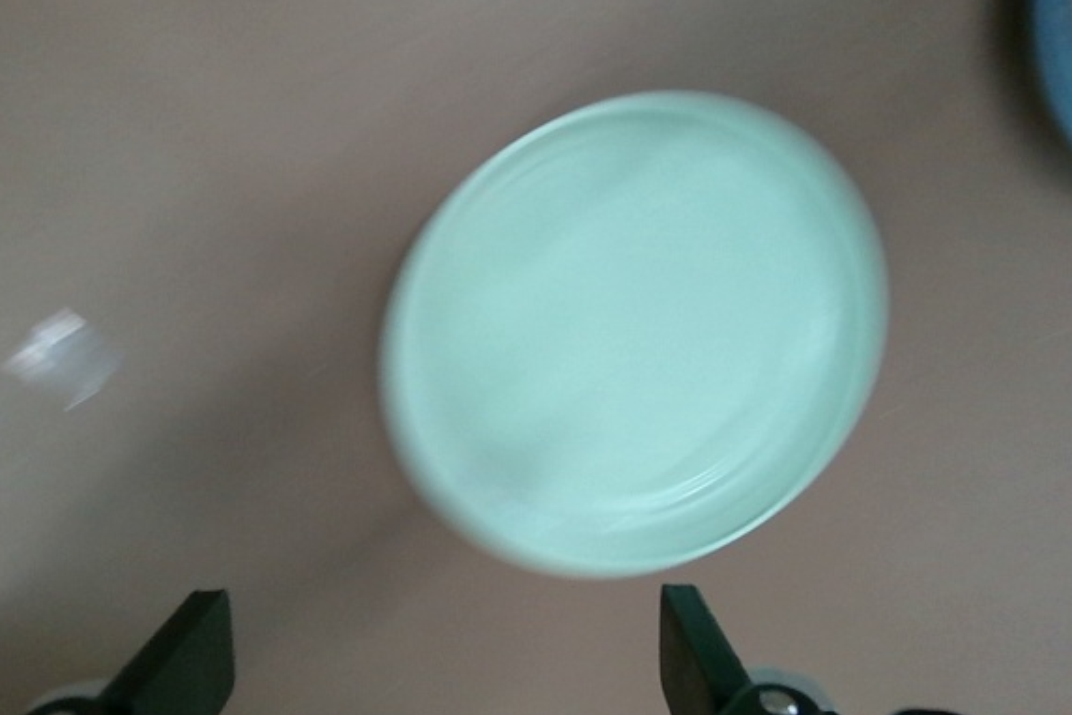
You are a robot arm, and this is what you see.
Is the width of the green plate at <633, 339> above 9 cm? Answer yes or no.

Yes

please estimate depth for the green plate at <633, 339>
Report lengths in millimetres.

308 mm

